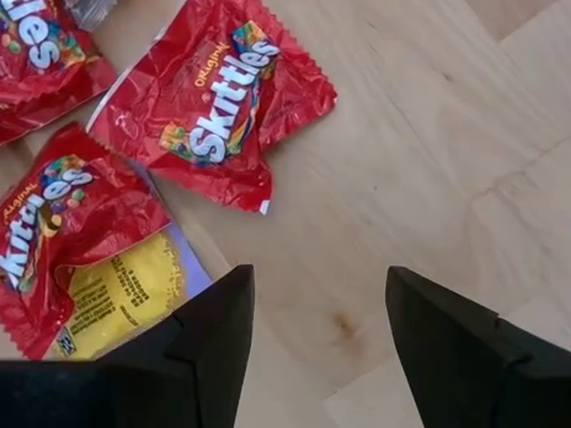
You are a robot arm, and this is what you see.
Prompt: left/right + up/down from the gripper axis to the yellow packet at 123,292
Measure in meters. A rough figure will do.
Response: 0.08 left, 0.03 down

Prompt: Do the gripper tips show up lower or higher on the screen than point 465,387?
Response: higher

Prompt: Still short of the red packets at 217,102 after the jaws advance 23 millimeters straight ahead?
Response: yes

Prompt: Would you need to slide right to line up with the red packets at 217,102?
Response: no

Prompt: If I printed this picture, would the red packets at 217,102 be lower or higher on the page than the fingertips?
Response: higher

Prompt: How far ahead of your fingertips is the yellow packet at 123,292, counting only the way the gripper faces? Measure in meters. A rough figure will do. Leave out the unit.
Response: 0.04

